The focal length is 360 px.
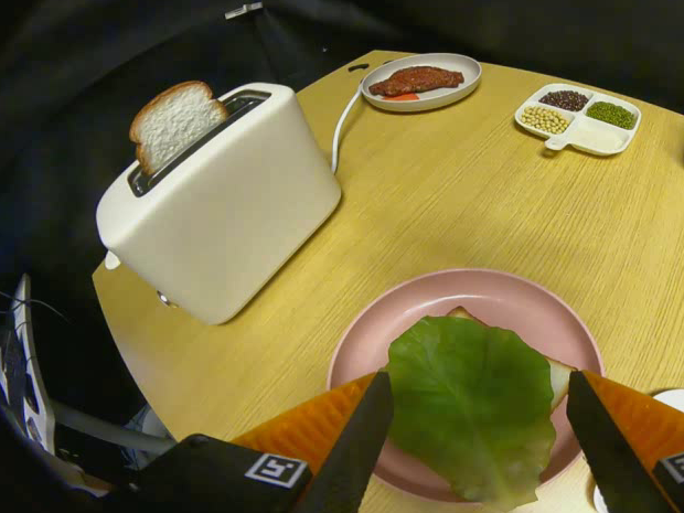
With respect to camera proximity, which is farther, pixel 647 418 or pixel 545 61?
pixel 545 61

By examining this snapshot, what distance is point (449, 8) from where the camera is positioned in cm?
52.3

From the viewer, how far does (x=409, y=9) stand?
1.927 ft

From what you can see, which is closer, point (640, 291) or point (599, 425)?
point (599, 425)

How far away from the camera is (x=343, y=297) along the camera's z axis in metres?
0.341

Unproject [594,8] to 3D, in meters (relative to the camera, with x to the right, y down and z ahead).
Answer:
(0.334, -0.455, 0.329)

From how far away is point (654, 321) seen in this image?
20.8 centimetres

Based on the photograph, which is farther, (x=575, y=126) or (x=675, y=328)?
(x=575, y=126)

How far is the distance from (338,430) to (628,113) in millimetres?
531

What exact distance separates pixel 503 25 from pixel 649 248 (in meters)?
0.533

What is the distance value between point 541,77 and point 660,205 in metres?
0.357

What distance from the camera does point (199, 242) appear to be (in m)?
0.295

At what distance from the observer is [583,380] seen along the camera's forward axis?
115 millimetres

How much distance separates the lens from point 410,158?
431mm

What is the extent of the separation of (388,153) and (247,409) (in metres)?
0.375

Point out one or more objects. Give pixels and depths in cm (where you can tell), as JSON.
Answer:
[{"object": "pink plate", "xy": [473, 295], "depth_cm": 27.9}, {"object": "bread", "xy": [557, 376]}, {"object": "toaster", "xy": [225, 201], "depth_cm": 29.4}, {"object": "greens", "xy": [473, 404]}]

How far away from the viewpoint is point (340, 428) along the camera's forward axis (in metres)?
0.110

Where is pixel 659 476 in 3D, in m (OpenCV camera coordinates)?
(0.066, 0.065, 0.046)
